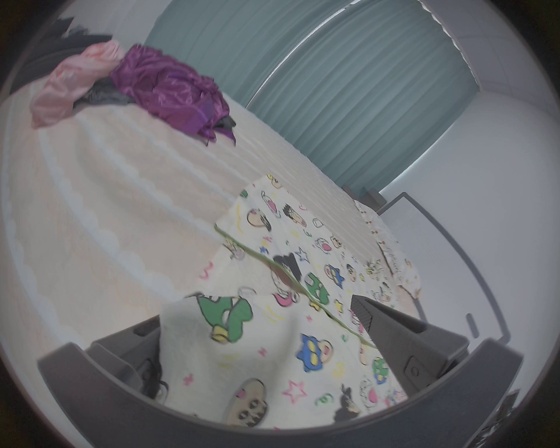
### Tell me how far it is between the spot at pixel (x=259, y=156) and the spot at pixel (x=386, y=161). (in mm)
around 1613 millimetres

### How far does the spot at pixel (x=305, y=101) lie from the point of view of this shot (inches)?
around 43.5 inches

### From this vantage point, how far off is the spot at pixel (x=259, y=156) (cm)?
around 42.0 centimetres

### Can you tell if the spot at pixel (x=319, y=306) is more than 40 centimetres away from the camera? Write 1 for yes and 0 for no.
0

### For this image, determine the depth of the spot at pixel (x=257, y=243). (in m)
around 0.177 metres

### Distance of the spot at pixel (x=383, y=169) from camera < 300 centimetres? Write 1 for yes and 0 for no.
1

